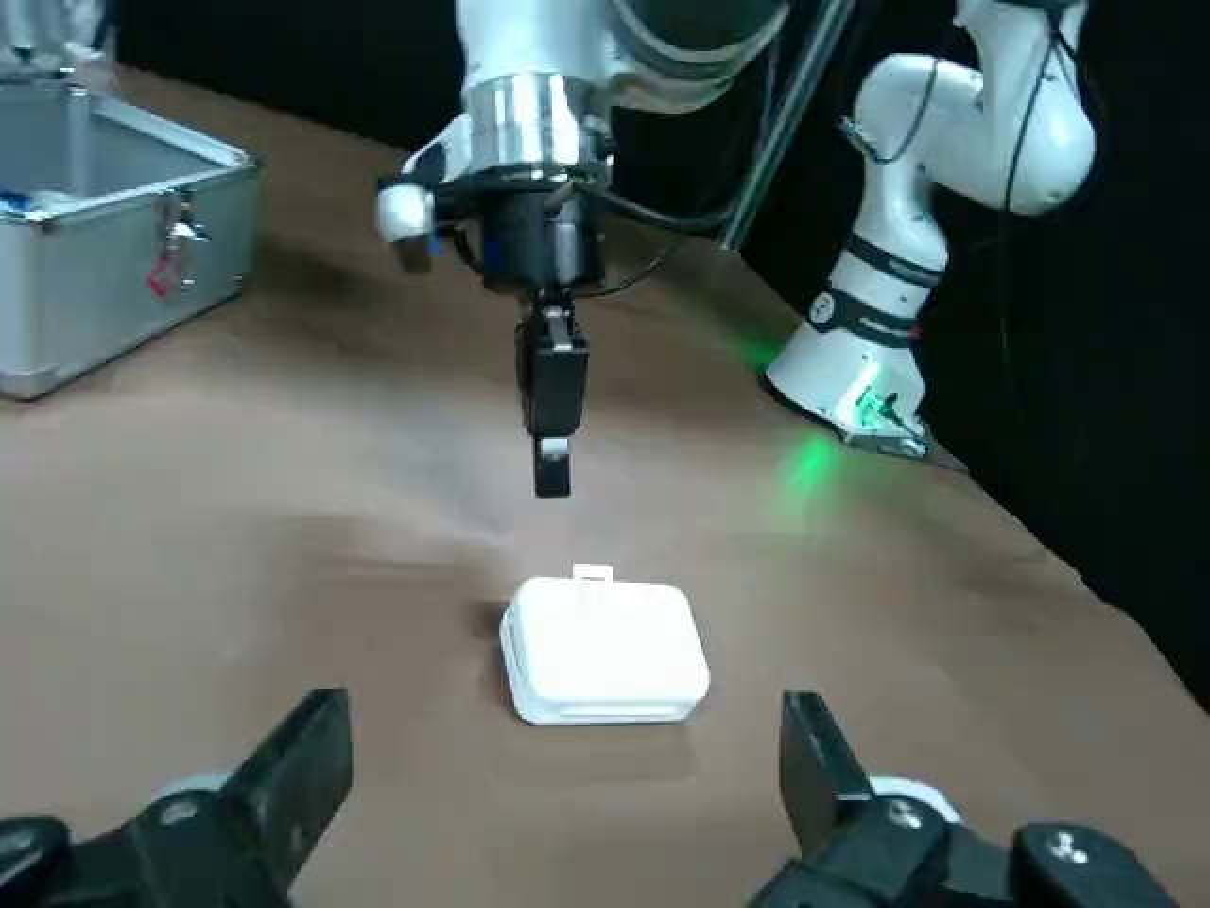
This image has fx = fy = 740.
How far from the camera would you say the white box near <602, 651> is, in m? about 0.392 m
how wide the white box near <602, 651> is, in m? about 0.112 m
